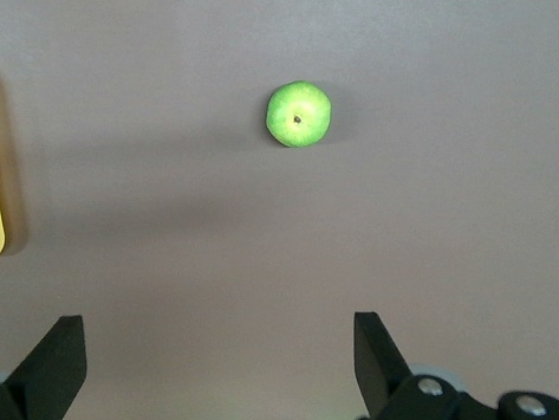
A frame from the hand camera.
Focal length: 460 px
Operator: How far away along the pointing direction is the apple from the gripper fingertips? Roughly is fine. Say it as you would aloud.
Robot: Three hundred seventy-seven millimetres
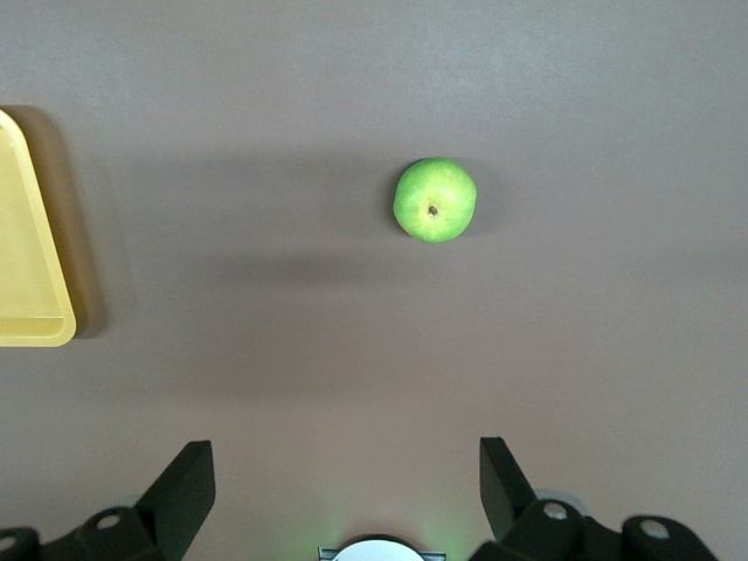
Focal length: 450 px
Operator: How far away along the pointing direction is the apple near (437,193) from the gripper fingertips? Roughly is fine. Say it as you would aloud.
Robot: Two hundred fifty-eight millimetres
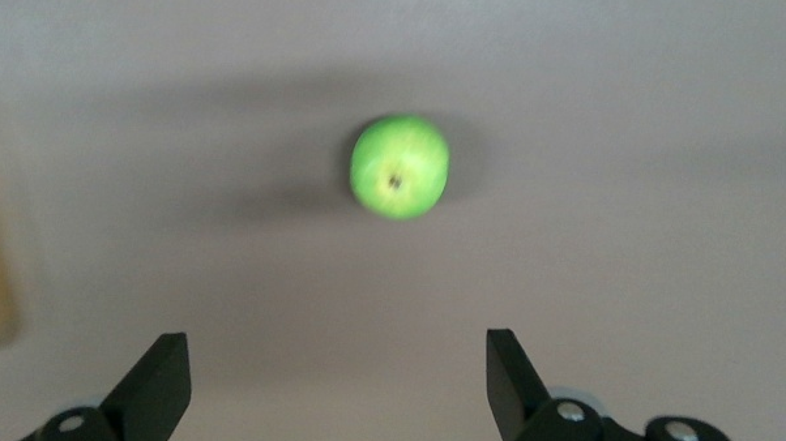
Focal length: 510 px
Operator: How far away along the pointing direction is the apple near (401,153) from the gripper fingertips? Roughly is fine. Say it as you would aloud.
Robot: Two hundred eighteen millimetres
